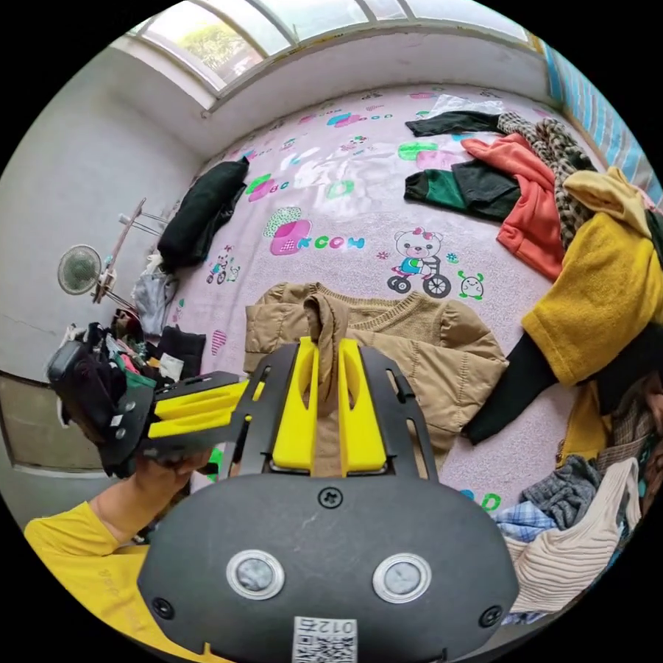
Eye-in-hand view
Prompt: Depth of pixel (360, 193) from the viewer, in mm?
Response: Somewhere near 646 millimeters.

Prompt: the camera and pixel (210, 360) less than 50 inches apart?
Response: Yes

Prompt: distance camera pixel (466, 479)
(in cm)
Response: It's roughly 33.2 centimeters from the lens.

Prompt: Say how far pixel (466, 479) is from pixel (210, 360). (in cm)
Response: Somewhere around 90.8 centimeters.

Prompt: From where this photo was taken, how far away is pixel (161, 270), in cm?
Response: Approximately 105.5 centimeters.

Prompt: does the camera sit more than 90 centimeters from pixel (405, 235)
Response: No

